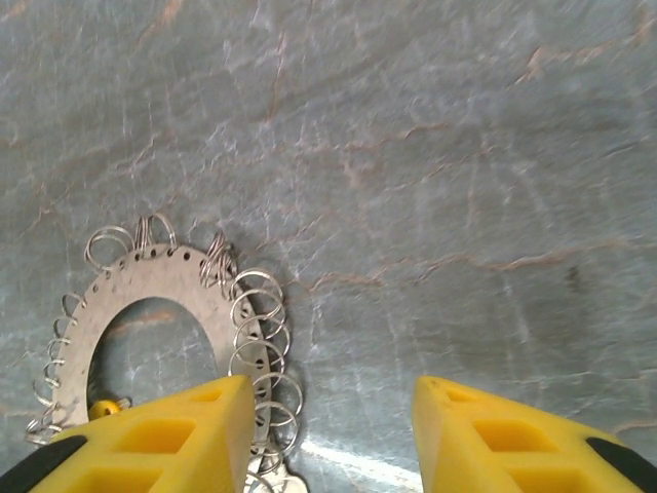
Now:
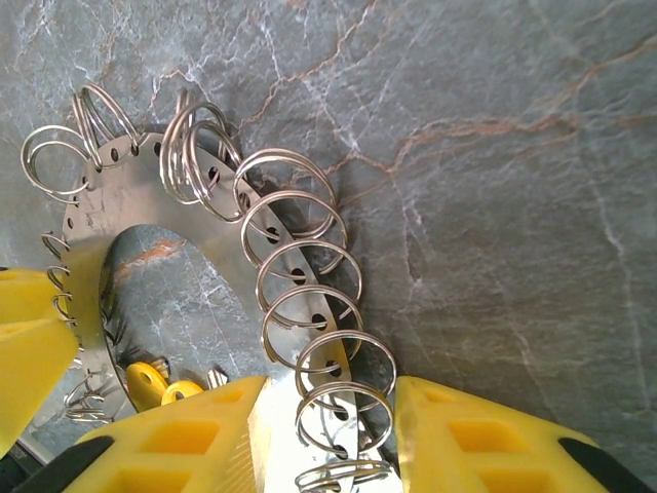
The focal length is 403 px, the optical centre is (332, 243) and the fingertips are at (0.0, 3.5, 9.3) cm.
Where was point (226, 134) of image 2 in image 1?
[233, 257]
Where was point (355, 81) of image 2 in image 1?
[303, 248]
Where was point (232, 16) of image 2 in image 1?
[251, 205]
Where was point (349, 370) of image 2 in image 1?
[271, 394]
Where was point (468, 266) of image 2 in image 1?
[338, 339]
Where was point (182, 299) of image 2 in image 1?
[164, 351]
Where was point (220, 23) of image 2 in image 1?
[244, 206]
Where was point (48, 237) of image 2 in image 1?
[68, 296]
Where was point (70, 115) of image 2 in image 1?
[124, 222]
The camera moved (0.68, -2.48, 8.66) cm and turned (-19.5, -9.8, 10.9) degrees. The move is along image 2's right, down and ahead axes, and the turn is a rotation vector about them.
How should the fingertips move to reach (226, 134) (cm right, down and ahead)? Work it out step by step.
Match in image 1: (233, 257)
Lens distortion: small
With the camera's turn undone = (233, 257) rotated by (19.5, 9.8, -10.9) degrees = (293, 131)
Disparity in x = 293 - 226 = 67 px
Pixels from centre = 293 - 332 = -39 px
Depth = (focal length * move right - pixels from centre * move ahead) / disparity = (403 * 0.68 - (-39) * 8.66) / 67 = (274.04 - (-337.74)) / 67 = 611.78 / 67 = 9.1 cm
Right of the camera = (x - centre x) * depth / focal length = (226 - 332) * 9.1 / 403 = -2.4 cm
Down from the camera = (y - centre y) * depth / focal length = (134 - 243) * 9.1 / 403 = -2.5 cm
From the fingertips = (right, down, depth) - fingertips = (-2.4, -2.5, 9.1) - (0.0, 3.5, 9.3) = (-2.4, -6.0, -0.2) cm
If I closed now, would that point be between the fingertips? no
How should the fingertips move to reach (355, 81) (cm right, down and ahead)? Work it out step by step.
Match in image 1: (303, 248)
Lens distortion: small, but there's too little parallax to triangulate reliably
Depth by eye ~ 7.5 cm
Right of the camera = (x - centre x) * depth / focal length = (355 - 332) * 7.5 / 403 = 0.4 cm
Down from the camera = (y - centre y) * depth / focal length = (81 - 243) * 7.5 / 403 = -3.0 cm
From the fingertips = (right, down, depth) - fingertips = (0.4, -3.0, 7.5) - (0.0, 3.5, 9.3) = (0.4, -6.5, -1.8) cm
If I closed now, would that point be between the fingertips? no
